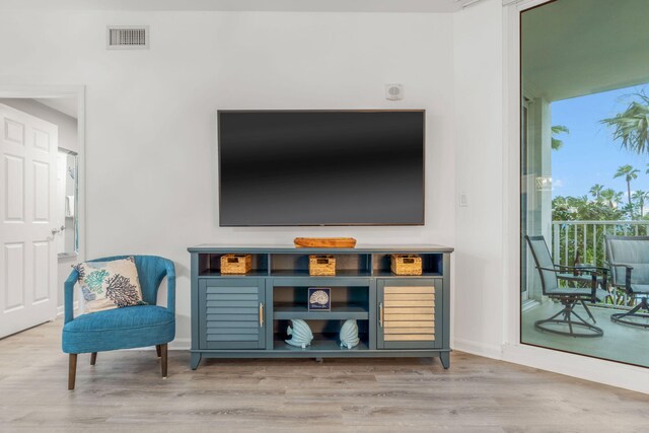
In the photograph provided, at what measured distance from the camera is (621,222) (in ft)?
7.84

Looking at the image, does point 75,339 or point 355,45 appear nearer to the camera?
point 75,339

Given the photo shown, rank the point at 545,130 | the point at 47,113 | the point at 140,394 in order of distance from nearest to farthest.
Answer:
the point at 140,394 → the point at 545,130 → the point at 47,113

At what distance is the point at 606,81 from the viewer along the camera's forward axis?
242 cm

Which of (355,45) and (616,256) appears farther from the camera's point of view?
(355,45)

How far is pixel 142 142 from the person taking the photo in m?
2.99

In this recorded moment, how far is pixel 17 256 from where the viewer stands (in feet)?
11.3

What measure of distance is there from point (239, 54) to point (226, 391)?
8.07ft

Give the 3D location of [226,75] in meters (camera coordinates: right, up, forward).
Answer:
(-0.78, 1.12, 3.02)

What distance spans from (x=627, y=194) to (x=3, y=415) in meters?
3.79

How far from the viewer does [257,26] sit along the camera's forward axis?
302cm

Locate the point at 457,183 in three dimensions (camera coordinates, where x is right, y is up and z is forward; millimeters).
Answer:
(1057, 265, 3000)

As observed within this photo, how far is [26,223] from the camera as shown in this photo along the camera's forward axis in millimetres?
3576

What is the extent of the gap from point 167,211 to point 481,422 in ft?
8.36

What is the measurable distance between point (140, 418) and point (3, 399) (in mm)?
909

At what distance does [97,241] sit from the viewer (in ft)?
9.80

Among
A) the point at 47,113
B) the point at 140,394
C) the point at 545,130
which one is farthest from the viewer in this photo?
the point at 47,113

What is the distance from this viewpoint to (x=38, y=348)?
3.00 m

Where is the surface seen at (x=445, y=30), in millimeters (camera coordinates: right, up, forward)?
(971, 1487, 3033)

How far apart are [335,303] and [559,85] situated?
220cm

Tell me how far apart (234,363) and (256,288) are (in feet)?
1.93

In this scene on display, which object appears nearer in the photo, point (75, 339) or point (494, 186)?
point (75, 339)

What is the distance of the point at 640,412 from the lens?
204cm
